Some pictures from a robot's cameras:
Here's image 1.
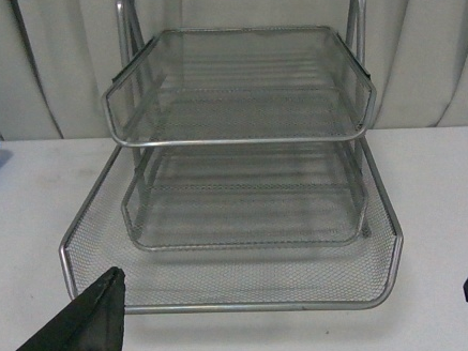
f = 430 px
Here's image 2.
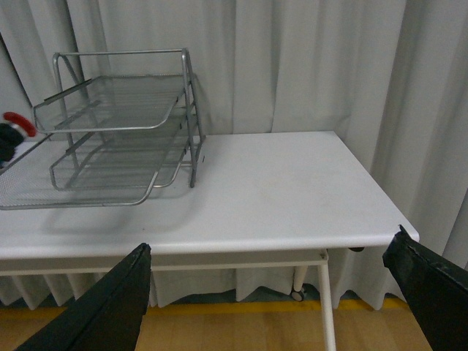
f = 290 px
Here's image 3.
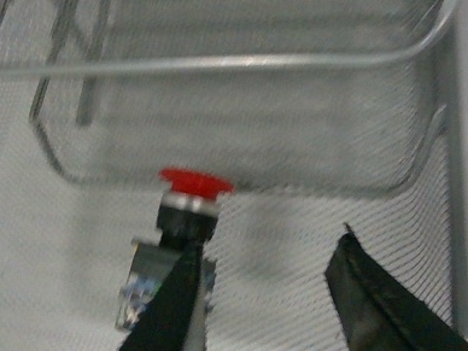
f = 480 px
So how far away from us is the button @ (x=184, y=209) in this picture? 9.3 inches
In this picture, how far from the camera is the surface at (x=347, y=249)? 3.7 inches
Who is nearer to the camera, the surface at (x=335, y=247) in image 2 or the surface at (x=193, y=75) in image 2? the surface at (x=335, y=247) in image 2
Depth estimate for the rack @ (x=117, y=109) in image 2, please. 26.1 inches
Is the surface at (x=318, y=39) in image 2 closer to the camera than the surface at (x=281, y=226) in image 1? no
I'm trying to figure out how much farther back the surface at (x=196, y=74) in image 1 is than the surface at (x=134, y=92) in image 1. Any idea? 6.2 inches
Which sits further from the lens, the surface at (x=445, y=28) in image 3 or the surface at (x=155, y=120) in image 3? the surface at (x=155, y=120) in image 3
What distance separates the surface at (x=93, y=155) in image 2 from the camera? 28.8 inches
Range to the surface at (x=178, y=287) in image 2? 44.0 inches
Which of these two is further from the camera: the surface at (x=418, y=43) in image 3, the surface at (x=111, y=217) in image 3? the surface at (x=111, y=217) in image 3
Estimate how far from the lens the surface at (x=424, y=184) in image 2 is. 33.9 inches
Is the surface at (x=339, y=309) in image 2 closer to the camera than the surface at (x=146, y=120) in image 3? no
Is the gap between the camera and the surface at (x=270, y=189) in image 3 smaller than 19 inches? yes
